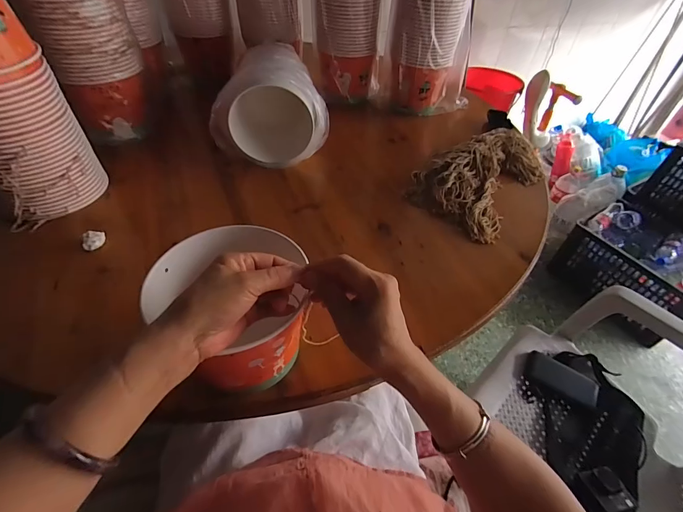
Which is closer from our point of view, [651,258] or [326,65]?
[326,65]

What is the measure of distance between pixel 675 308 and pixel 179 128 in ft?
5.827

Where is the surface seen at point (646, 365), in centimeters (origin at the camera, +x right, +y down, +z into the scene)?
(117.5, 42.2, 130.9)

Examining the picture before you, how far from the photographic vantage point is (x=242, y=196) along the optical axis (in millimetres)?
663

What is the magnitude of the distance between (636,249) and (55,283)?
5.868 feet

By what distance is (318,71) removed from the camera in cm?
98.6

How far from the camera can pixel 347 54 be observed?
0.849m

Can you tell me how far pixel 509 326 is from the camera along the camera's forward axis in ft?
4.490

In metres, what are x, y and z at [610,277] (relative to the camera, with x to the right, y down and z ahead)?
(1.088, 0.086, 1.366)

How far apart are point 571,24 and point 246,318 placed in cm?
228.5

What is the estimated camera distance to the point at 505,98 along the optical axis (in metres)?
1.474

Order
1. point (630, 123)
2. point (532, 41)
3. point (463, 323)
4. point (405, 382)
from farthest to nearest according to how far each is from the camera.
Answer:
point (630, 123) → point (532, 41) → point (463, 323) → point (405, 382)

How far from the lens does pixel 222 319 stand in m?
0.279

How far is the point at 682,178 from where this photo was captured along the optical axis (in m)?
1.310

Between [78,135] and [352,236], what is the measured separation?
0.506 meters

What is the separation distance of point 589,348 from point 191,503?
1.450 metres

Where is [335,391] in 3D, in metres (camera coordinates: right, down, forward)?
(-0.006, 0.166, 0.433)

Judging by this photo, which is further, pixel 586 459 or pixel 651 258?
pixel 651 258

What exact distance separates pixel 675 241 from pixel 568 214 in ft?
1.274

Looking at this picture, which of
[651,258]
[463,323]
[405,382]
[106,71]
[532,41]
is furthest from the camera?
[532,41]

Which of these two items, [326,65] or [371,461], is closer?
[371,461]

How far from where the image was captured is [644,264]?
50.18 inches

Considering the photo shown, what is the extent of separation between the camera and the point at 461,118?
0.976 meters
